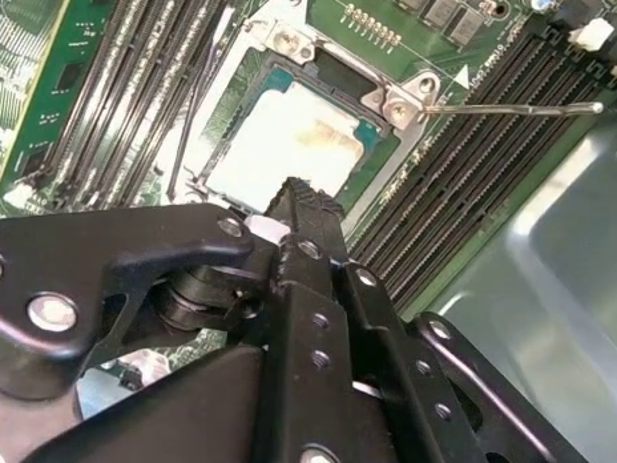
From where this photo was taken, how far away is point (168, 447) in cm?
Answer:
6.1 cm
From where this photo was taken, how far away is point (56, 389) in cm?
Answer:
6.5 cm
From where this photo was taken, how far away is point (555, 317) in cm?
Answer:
17.9 cm
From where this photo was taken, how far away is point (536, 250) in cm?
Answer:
20.4 cm
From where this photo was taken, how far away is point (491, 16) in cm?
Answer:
18.2 cm
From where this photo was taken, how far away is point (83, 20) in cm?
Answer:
15.4 cm
